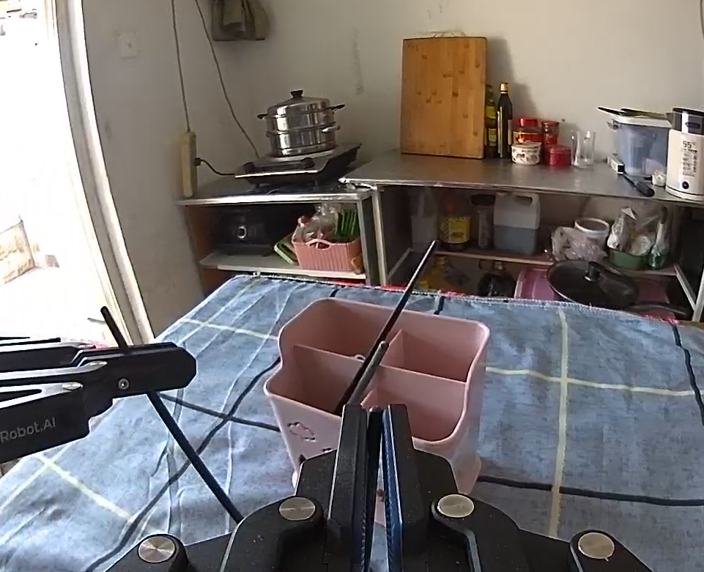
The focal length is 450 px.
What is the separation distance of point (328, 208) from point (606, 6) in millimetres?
1212

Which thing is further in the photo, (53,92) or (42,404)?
(53,92)

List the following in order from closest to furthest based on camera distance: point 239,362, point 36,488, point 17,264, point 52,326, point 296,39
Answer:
point 36,488
point 239,362
point 296,39
point 52,326
point 17,264

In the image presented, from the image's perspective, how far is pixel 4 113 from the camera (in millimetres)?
2456

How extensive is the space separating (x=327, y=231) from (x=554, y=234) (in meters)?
0.780

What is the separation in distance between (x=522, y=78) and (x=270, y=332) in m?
1.313

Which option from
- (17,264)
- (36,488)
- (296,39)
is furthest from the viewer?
(17,264)

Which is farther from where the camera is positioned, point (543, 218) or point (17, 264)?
point (17, 264)

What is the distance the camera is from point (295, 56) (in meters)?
1.656

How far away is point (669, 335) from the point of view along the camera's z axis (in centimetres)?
46.8

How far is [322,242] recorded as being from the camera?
141.2 centimetres

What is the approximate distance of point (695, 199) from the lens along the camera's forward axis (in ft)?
3.009

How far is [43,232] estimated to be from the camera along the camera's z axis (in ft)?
10.262

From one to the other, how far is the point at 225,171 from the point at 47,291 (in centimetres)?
214.3

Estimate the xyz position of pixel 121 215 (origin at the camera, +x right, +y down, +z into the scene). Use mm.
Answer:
(-762, -238, 1343)

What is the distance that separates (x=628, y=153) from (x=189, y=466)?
1401 mm

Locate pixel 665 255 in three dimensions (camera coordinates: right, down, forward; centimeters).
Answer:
(107.5, -11.6, 128.0)

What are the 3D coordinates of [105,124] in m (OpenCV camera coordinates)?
(-0.787, -0.522, 1.222)

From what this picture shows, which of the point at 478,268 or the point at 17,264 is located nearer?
the point at 478,268

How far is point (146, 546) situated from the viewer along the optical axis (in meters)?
0.066

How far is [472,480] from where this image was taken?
0.337 metres

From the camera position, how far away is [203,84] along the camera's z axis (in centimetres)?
154.2

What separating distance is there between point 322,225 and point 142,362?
1306 mm
